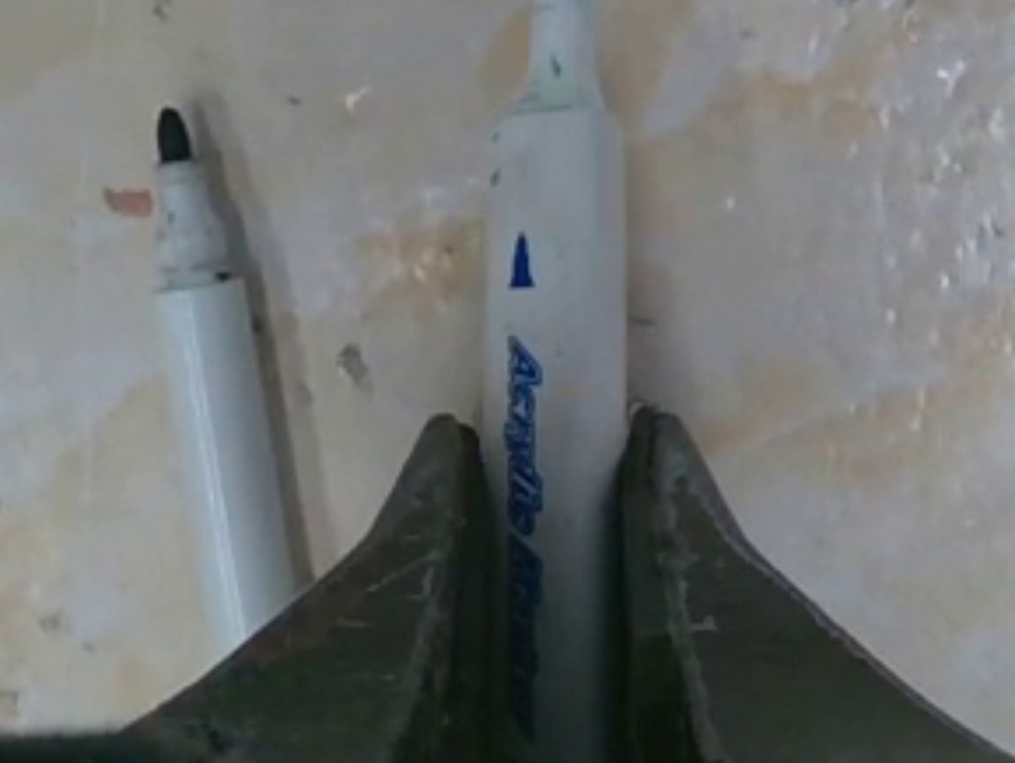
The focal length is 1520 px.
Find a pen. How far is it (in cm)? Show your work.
Location: (523, 400)
Edge pixels: (491, 488), (610, 488)
Span in the image = 610 − 491 = 119 px
Actual span ≈ 1.0 cm
Distance = focal length × actual span ÷ span in the image = 1520 × 1.0 ÷ 119 = 12.8 cm
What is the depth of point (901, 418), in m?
0.15
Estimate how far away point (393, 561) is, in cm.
10.2
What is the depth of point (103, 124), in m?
0.15
